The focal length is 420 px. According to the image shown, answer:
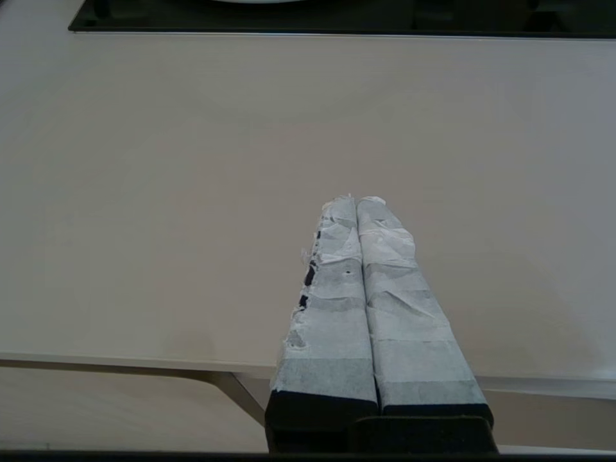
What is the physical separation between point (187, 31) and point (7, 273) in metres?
0.252

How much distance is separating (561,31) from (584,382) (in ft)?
1.013

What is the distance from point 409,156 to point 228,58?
181 millimetres

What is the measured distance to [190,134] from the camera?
1.007 feet

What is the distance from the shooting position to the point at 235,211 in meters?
0.266

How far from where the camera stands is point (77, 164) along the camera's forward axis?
11.62 inches

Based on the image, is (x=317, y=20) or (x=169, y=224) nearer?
(x=169, y=224)

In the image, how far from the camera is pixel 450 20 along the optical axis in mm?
374

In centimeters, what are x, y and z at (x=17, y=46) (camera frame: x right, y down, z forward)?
(-25.7, -16.3, 37.6)

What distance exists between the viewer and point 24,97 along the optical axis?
0.338 metres

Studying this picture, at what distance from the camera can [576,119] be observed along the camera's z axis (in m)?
0.299

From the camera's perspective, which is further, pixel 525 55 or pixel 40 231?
pixel 525 55

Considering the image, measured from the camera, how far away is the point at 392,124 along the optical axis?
0.305 m

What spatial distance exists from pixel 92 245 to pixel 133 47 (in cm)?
20.4

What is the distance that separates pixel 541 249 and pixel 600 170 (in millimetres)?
84

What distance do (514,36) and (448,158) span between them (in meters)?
0.164

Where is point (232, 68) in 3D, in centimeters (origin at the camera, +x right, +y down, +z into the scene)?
(-6.2, -13.5, 34.8)

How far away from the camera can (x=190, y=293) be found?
234 millimetres

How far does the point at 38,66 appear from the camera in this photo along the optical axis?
360 mm

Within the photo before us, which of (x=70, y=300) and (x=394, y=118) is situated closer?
(x=70, y=300)

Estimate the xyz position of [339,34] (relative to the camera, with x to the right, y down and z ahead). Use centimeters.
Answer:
(2.8, -17.4, 36.9)
